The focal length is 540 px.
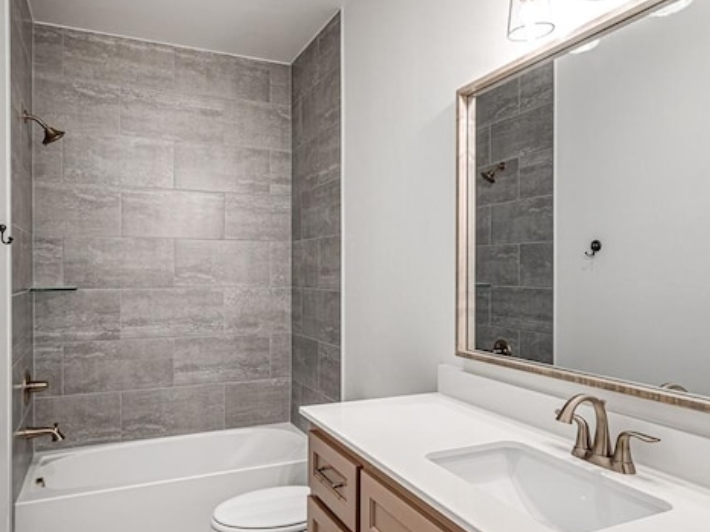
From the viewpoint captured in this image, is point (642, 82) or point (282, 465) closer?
point (642, 82)

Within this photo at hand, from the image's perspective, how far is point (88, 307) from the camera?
9.53ft

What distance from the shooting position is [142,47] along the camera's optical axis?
305 cm

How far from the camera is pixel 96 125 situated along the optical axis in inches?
115

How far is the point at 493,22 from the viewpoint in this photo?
1702 millimetres

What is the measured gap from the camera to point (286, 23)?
2.89m

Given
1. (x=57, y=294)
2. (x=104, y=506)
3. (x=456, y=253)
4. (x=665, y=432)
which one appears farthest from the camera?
(x=57, y=294)

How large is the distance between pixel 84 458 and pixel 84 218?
4.20ft

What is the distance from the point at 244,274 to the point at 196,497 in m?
1.29

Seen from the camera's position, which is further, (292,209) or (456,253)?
(292,209)

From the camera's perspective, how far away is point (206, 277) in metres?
3.18

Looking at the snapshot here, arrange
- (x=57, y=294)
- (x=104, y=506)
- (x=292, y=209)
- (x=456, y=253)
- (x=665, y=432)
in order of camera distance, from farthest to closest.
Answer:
(x=292, y=209), (x=57, y=294), (x=104, y=506), (x=456, y=253), (x=665, y=432)

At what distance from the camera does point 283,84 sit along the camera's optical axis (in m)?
3.42

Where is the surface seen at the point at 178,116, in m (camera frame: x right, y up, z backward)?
(-1.02, 0.86, -3.13)

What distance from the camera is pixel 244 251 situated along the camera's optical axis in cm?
328

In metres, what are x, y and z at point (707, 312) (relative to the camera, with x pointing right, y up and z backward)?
(0.72, -0.10, -1.14)

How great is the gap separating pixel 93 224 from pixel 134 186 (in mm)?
306

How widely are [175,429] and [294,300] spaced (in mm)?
1027

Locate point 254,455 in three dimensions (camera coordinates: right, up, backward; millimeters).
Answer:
(-598, -1126, -3173)

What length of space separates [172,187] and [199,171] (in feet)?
0.62

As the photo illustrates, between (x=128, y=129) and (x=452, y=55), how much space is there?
6.38ft

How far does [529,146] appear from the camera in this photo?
1603mm

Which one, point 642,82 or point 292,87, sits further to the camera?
point 292,87
